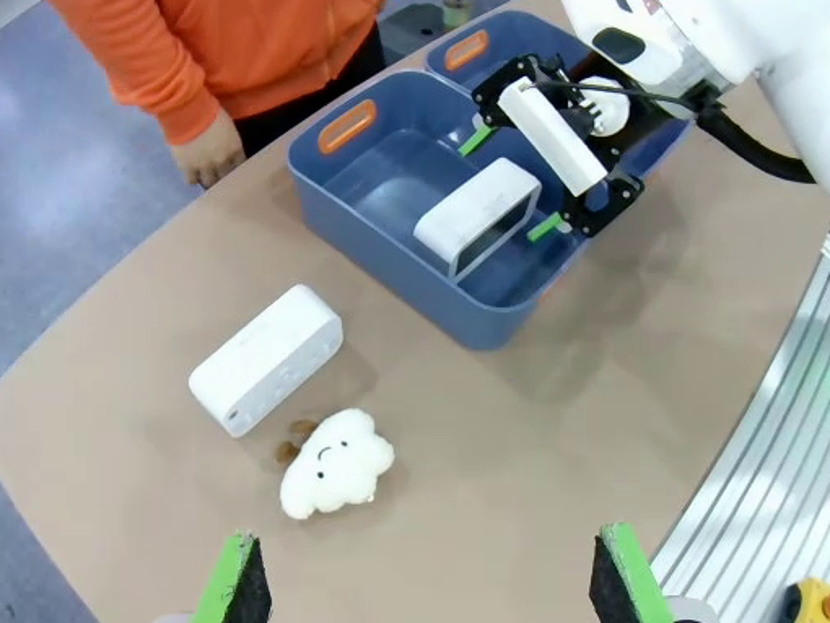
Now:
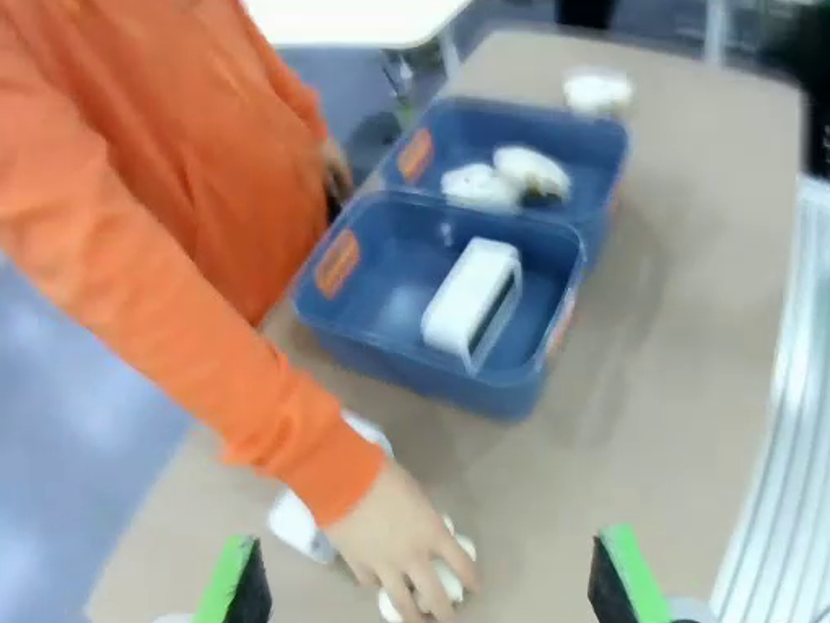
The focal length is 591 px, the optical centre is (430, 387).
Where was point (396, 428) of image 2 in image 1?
[354, 315]
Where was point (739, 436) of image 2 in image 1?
[697, 447]
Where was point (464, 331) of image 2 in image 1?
[459, 243]
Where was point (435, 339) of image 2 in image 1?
[427, 239]
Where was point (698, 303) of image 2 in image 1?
[699, 299]
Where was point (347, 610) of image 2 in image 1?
[244, 496]
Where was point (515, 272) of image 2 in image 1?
[529, 205]
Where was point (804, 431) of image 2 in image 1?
[748, 462]
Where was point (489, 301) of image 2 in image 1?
[497, 218]
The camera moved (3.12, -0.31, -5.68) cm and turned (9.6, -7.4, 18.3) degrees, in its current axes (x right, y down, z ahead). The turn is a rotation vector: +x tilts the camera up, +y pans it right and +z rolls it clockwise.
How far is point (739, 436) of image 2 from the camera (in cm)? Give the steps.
In image 1: (697, 447)
Lens distortion: too large to triangulate
Estimated depth ≈ 55.2 cm
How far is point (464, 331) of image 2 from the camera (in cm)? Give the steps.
In image 1: (459, 243)
Lens distortion: small
Without the rotation = (459, 243) rotated by (-9.6, 7.4, -18.3) degrees = (503, 329)
Shift in x = 503 - 464 = 39 px
Pixels from centre = 503 - 430 = 73 px
Depth = (focal length * move right - pixels from centre * move ahead) / shift = (591 * 3.12 - 73 * (-5.68)) / 39 = (1843.92 - (-414.64)) / 39 = 2258.56 / 39 = 57.9 cm
